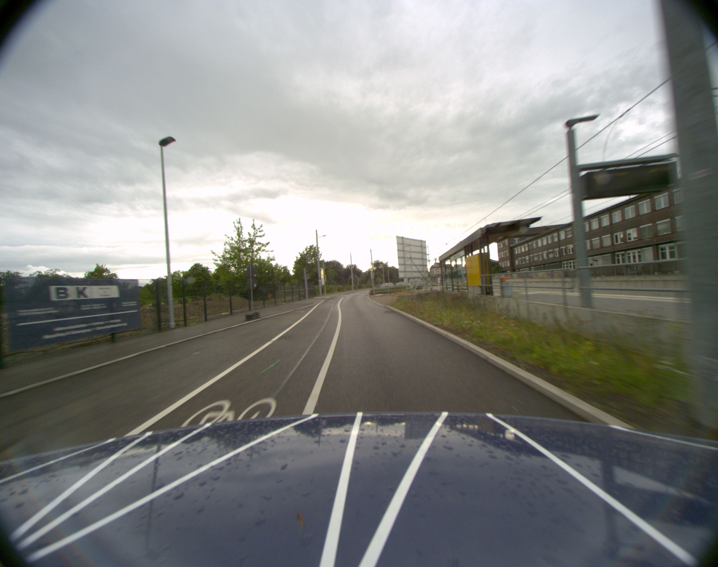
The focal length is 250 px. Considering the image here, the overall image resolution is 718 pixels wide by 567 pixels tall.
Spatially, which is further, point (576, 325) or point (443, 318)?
point (443, 318)

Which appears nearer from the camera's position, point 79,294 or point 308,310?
point 79,294

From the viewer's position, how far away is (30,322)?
19.9ft

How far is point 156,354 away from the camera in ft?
22.8

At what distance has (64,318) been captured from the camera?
6755 millimetres

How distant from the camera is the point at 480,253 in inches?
459

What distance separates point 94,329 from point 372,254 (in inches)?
1187

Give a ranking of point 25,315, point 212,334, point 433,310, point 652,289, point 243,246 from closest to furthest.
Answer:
point 25,315, point 212,334, point 433,310, point 652,289, point 243,246

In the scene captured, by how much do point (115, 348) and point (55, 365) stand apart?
1716mm

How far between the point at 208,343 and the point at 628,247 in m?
61.6

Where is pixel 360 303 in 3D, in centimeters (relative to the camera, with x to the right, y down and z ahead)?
(0, 151, 2170)

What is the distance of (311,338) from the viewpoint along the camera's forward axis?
8161 mm

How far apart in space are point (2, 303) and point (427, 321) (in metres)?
11.5

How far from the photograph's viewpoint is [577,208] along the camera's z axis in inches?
222

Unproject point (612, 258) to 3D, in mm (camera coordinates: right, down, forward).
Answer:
(46517, -5074, 46544)

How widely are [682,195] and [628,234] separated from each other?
6006 cm

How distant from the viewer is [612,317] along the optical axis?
5161 millimetres

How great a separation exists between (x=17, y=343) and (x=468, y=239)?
629 inches

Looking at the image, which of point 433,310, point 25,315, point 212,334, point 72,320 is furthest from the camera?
point 433,310

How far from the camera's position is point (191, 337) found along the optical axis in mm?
9136

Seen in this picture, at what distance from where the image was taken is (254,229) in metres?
39.1

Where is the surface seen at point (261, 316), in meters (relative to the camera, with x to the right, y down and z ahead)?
(-5.82, 1.77, 14.82)
